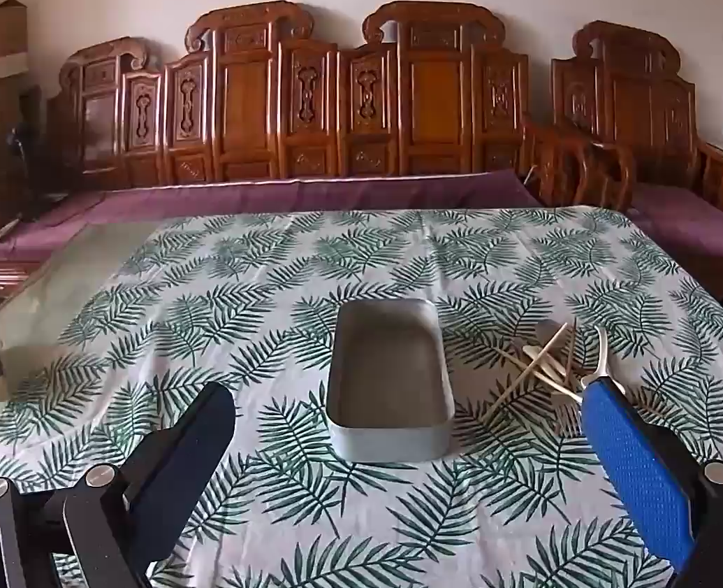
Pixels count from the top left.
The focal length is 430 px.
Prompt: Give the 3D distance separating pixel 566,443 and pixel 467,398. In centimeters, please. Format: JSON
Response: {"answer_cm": 12.4}

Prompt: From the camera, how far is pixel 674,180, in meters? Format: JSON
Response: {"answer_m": 1.406}

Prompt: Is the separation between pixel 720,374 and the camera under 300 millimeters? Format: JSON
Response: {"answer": false}

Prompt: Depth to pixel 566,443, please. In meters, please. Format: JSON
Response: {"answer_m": 0.396}

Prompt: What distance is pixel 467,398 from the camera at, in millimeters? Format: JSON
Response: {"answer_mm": 469}

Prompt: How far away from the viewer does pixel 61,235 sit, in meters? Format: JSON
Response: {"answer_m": 1.180}

